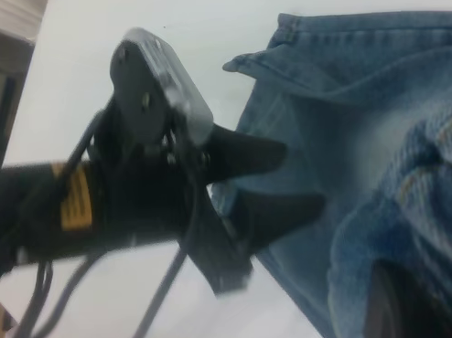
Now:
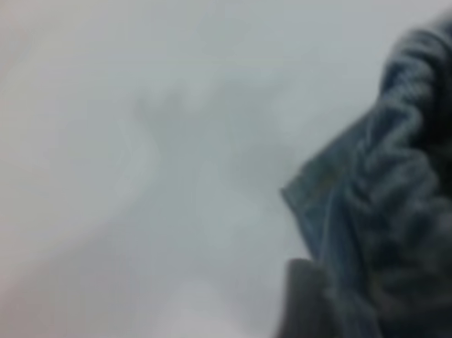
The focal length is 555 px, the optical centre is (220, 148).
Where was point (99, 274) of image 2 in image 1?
[138, 298]
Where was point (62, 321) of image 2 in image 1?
[128, 333]
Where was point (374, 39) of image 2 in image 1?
[230, 107]
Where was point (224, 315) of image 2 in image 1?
[200, 291]
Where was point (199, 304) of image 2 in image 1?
[187, 291]
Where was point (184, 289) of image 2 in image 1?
[179, 286]
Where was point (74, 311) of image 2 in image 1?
[132, 325]
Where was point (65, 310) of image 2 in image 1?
[127, 326]
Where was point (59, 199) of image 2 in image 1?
[108, 265]
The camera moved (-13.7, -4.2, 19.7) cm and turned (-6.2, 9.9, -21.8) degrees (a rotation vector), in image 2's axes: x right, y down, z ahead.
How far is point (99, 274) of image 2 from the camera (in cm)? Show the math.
Same point in image 1: (138, 298)
Lens distortion: small
Corrected for the turn = (138, 298) rotated by (6.2, -9.9, 21.8) degrees = (0, 182)
Disparity in x = 0 − 99 = -99 px
Pixels from centre = 0 − 220 = -220 px
Depth = (focal length × move right − pixels from centre × move ahead) ÷ disparity = (555 × (-13.7) − (-220) × 19.7) ÷ (-99) = (-7603.5 − (-4334)) ÷ (-99) = -3269.5 ÷ (-99) = 33.0 cm
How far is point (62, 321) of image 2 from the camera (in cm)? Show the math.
Same point in image 1: (128, 333)
Lens distortion: small
Corrected for the turn = (128, 333) rotated by (6.2, -9.9, 21.8) degrees = (-22, 211)
Disparity in y = 211 − 321 = -110 px
Pixels from centre = 211 − 148 = 63 px
Depth = (focal length × move down − pixels from centre × move ahead) ÷ disparity = (555 × (-4.2) − 63 × 19.7) ÷ (-110) = (-2331 − 1241.1) ÷ (-110) = -3572.1 ÷ (-110) = 32.5 cm
